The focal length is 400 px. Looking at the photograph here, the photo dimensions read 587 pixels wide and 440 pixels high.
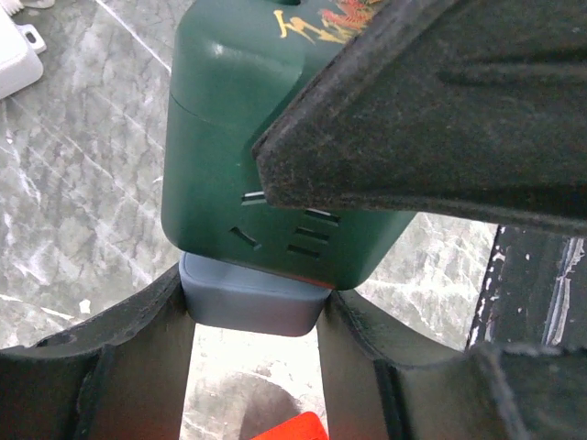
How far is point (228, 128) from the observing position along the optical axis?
71mm

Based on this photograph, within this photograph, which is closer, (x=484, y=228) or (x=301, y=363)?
(x=301, y=363)

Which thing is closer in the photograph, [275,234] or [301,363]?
[275,234]

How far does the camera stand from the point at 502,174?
0.06 meters

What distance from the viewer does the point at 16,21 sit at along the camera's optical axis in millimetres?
226

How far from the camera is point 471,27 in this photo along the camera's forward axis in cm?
4.8

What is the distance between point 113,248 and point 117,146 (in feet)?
0.21

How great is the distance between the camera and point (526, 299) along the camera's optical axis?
0.31m

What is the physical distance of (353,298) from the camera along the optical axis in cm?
10.6

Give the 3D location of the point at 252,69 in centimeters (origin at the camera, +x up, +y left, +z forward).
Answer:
(2.4, 0.7, 6.4)

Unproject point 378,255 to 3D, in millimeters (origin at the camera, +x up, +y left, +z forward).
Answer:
(-8, -20, 96)

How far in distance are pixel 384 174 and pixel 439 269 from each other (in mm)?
247

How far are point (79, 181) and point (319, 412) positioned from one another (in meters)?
0.21

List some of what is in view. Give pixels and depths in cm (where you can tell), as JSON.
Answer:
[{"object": "green plug", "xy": [254, 174]}, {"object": "blue socket strip", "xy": [252, 308], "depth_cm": 11.7}]

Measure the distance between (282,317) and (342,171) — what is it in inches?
2.65

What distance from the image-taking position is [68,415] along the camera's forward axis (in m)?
0.06

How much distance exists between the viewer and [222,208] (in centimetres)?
8.5

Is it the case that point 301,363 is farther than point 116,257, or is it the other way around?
point 301,363
